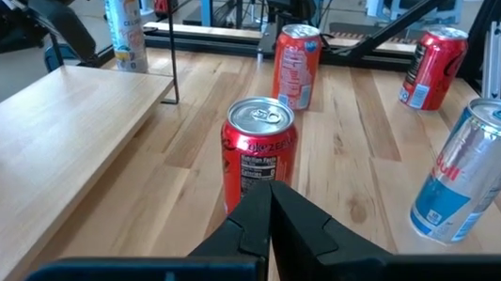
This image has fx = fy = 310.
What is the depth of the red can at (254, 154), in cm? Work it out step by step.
Actual span: about 6.0 cm
Edges: (222, 156), (295, 152)
Apparent span = sqrt((295 - 222)^2 + (156 - 152)^2) = 73 px
Depth = focal length * actual span / apparent span = 310 * 6.0 / 73 = 25.5 cm
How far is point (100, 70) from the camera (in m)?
0.498
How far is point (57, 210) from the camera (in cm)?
26.4
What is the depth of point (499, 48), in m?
0.539
